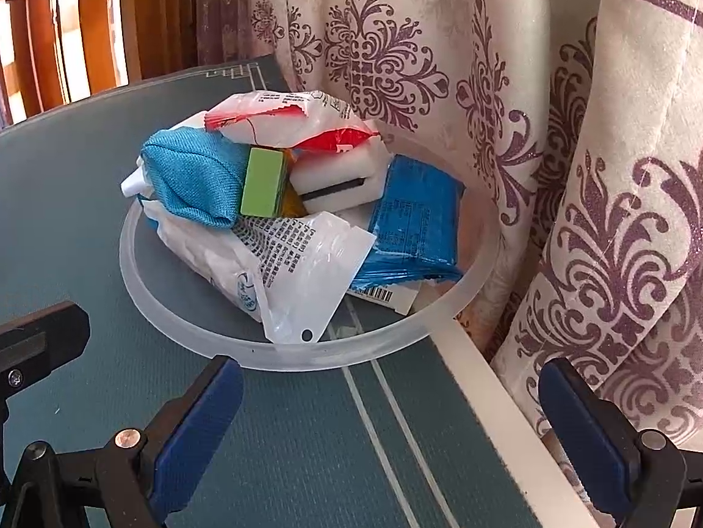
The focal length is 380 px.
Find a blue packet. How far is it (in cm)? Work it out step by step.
Position in the image: (419, 220)
Opposite edges: (370, 221), (457, 246)
Size in the image = √((457 - 370)² + (246 - 221)²) = 91 px
Physical size ≈ 4.4 cm
Depth = focal length · physical size / size in the image = 380 · 4.4 / 91 = 18.4 cm
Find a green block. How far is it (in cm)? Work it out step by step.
Position in the image: (263, 183)
Opposite edges: (259, 217), (269, 149)
Size in the image = √((269 - 259)² + (217 - 149)²) = 69 px
Physical size ≈ 2.9 cm
Depth = focal length · physical size / size in the image = 380 · 2.9 / 69 = 16.0 cm
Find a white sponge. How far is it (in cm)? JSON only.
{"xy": [338, 189], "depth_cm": 19.2}
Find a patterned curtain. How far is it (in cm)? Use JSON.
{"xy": [663, 143], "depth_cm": 7.2}
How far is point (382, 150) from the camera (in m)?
0.202
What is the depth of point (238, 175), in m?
0.159
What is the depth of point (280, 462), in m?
0.134
